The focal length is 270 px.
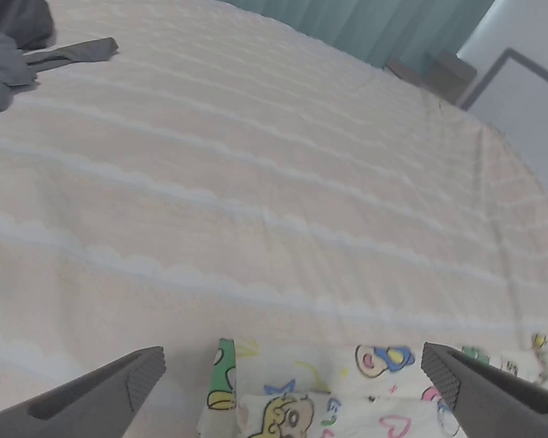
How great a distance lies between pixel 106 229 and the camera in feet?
0.601

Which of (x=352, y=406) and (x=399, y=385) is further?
(x=399, y=385)

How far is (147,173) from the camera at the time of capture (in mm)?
231

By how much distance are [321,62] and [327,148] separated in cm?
48.7

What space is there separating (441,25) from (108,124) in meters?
1.785

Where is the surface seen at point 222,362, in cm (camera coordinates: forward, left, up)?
(14.6, 3.0, -8.3)

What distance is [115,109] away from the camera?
0.883 ft

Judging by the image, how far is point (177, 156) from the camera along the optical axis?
0.258 meters

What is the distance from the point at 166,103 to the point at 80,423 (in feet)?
1.093

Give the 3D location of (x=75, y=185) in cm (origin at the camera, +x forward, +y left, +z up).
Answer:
(19.4, 16.1, 2.7)

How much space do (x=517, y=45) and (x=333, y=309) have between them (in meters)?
1.628

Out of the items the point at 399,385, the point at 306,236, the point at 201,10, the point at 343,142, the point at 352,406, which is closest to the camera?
the point at 352,406

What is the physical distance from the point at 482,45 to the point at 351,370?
70.72 inches

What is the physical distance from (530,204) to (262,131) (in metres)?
0.689

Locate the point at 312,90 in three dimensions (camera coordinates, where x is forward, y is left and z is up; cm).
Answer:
(51.6, -7.5, 25.9)

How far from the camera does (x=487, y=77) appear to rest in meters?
1.062

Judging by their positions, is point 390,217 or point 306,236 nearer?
point 306,236

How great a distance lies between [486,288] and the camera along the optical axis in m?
0.314

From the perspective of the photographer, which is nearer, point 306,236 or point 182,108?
point 306,236

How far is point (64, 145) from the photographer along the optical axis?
21.3cm

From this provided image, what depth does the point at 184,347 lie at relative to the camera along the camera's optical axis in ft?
0.511

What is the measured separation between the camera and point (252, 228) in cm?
23.5

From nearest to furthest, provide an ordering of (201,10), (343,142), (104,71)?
(104,71), (343,142), (201,10)
